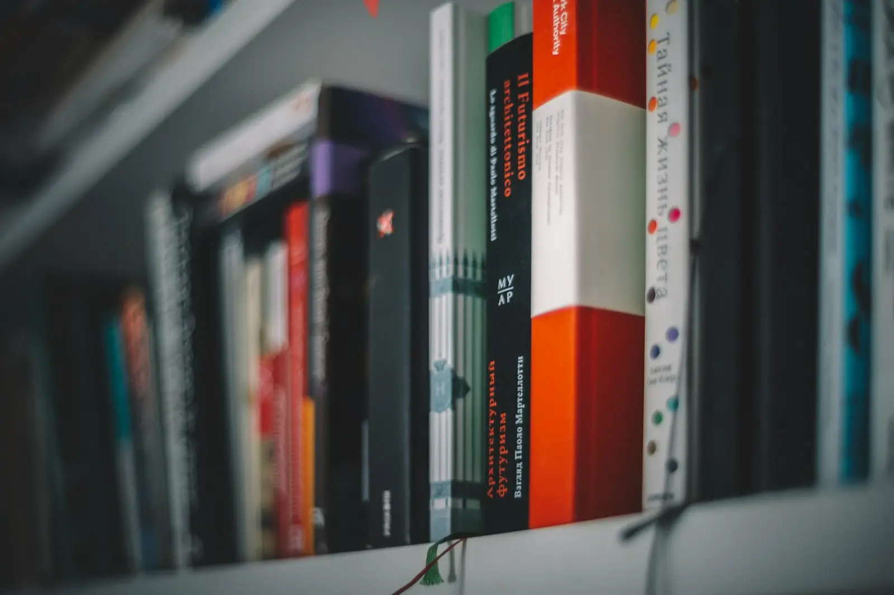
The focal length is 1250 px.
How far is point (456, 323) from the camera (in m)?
0.608
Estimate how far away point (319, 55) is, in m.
0.829
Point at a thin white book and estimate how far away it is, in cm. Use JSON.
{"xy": [172, 365], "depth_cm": 84.9}
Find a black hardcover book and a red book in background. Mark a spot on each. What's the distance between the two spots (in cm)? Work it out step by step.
Black hardcover book: at (508, 283), depth ≈ 58.7 cm
Red book in background: at (299, 395), depth ≈ 73.3 cm
Offset in the image plane ≈ 13.2 cm
Depth offset = 73.3 - 58.7 = 14.6 cm
Straight-line distance = sqrt(offset in the image plane^2 + depth offset^2) = sqrt(13.2^2 + 14.6^2) = 19.7 cm
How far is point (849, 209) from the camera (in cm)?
48.3
